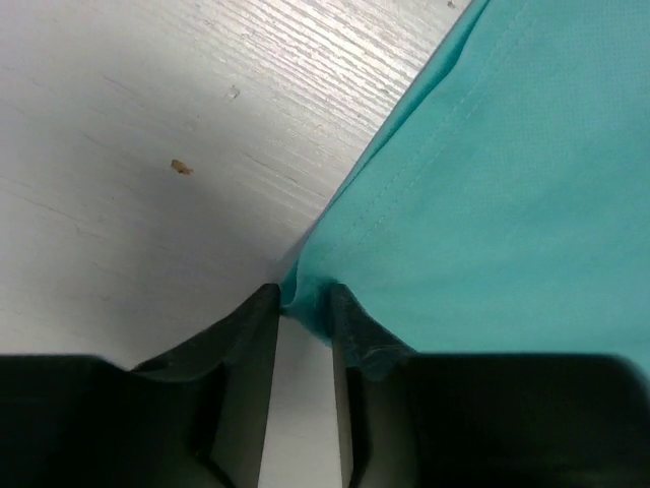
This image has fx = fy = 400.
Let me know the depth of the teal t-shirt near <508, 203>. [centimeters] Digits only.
14.9
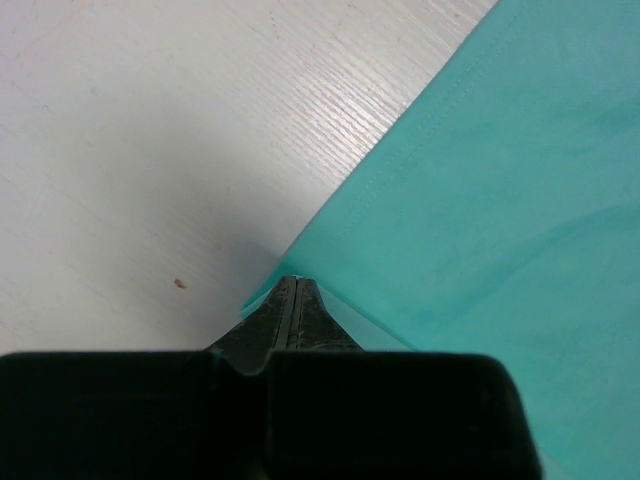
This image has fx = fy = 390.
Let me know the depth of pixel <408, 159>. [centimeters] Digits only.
20.2
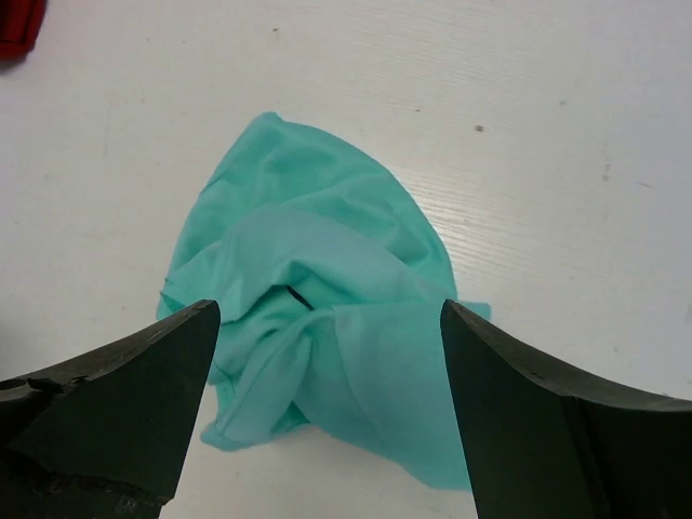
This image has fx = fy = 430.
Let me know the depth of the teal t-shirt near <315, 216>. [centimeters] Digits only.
30.7
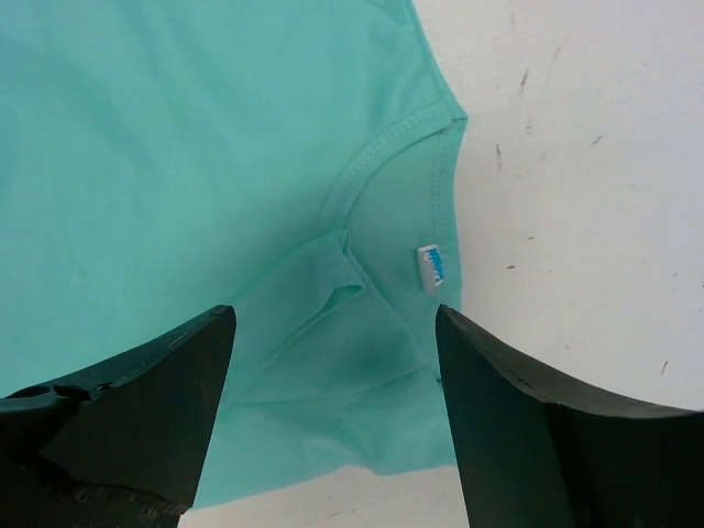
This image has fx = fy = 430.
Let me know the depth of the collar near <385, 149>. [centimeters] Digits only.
24.3
